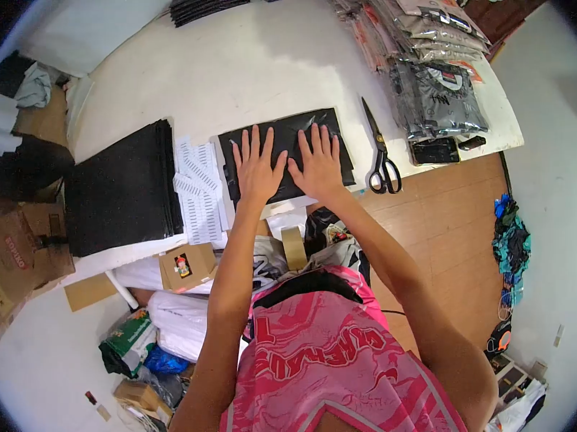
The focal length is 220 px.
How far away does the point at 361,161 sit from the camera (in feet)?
1.585

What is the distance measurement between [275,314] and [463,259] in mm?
1575

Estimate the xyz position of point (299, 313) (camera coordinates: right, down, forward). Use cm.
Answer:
(2.1, 17.9, 37.8)

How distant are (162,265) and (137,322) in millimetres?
545

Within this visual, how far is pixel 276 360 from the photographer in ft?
0.825

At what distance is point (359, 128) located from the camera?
0.482m

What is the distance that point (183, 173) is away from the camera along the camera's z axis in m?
0.490

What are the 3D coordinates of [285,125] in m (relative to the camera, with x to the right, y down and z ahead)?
(-0.007, -0.204, 0.468)

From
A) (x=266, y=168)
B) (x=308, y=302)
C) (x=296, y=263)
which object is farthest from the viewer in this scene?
(x=296, y=263)

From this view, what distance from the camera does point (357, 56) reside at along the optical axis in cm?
46.8

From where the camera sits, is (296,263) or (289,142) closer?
(289,142)

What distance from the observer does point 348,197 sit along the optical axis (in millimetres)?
419

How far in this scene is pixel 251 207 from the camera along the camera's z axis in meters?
0.428

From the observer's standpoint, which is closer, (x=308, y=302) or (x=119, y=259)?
(x=308, y=302)

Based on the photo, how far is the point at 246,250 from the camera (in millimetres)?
392

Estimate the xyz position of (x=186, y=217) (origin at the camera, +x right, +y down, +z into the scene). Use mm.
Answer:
(-243, 1, 491)

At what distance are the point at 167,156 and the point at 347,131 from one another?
43.9 centimetres

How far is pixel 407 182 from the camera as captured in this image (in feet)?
4.458

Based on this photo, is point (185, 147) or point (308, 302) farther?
point (185, 147)

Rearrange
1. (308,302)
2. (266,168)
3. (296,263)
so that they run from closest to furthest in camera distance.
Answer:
(308,302)
(266,168)
(296,263)

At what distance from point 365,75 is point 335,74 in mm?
79

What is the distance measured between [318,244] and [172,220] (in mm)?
363

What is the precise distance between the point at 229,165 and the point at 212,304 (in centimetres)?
29.2
